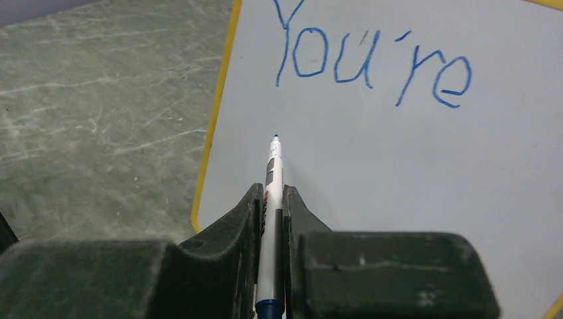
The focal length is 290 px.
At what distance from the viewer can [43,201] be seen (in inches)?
12.02

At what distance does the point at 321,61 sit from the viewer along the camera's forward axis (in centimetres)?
22.9

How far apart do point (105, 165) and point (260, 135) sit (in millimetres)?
214

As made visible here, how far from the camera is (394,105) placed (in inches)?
8.99

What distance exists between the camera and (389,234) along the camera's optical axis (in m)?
0.036

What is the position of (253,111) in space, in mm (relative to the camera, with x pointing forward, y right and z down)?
(249, -28, -41)

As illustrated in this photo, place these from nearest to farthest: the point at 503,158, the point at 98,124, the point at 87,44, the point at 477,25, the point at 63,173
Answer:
1. the point at 477,25
2. the point at 503,158
3. the point at 63,173
4. the point at 98,124
5. the point at 87,44

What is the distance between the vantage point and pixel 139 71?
1.418ft

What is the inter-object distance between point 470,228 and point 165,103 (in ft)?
1.288

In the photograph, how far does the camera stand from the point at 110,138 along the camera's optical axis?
361 millimetres

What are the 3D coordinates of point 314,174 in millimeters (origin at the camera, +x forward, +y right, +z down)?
(255, 25, 14)

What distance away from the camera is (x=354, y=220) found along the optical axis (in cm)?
26.1

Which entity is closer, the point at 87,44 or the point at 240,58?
the point at 240,58

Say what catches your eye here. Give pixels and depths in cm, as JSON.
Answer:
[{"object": "white marker", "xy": [273, 165], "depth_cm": 17.1}]

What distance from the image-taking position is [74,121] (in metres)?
0.366

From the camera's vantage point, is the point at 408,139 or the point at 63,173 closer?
the point at 408,139

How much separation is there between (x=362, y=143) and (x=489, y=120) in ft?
0.318

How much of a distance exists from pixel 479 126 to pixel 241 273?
0.224 metres
